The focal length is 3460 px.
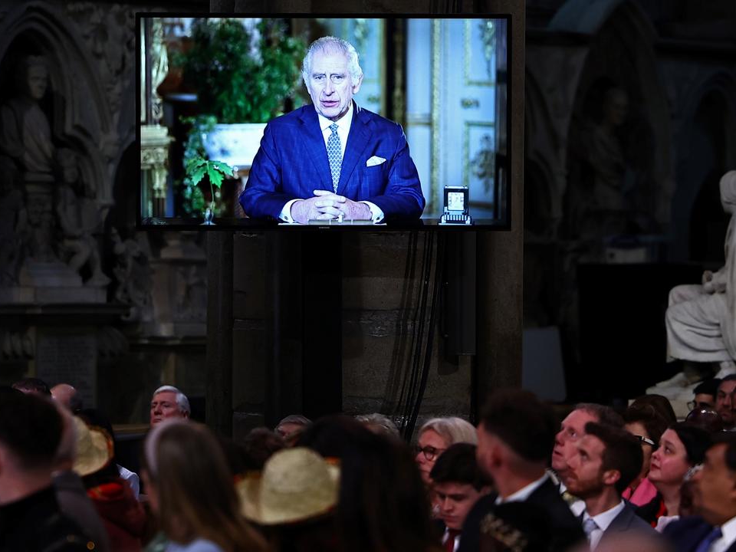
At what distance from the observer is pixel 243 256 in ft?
51.7

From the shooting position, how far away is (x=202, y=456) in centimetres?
651

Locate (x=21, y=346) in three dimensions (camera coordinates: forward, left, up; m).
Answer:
(24.18, 2.42, -0.50)

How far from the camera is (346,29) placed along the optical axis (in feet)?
45.6

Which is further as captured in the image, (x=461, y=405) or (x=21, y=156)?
(x=21, y=156)

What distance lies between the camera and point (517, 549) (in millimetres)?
6717

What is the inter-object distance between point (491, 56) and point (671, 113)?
1930 centimetres

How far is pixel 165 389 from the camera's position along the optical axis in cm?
1309

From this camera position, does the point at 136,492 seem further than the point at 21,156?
No

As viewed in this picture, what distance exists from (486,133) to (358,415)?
142 centimetres

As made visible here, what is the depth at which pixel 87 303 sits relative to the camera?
969 inches

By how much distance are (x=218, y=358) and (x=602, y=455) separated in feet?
24.8

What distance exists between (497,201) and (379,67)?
71cm

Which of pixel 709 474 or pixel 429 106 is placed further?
pixel 429 106

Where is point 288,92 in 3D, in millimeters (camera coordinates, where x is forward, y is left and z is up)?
(18575, 426, 987)

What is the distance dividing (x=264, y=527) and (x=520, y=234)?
26.8 ft

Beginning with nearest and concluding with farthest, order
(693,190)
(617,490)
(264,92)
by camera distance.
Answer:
(617,490) < (264,92) < (693,190)

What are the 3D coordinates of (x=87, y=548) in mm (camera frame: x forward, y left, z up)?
(6756, 549, -533)

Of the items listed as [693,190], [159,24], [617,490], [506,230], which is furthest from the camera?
[693,190]

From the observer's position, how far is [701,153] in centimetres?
3477

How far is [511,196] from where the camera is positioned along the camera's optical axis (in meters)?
14.6

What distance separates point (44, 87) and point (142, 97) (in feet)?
33.7

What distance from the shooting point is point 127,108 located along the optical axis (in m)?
25.7
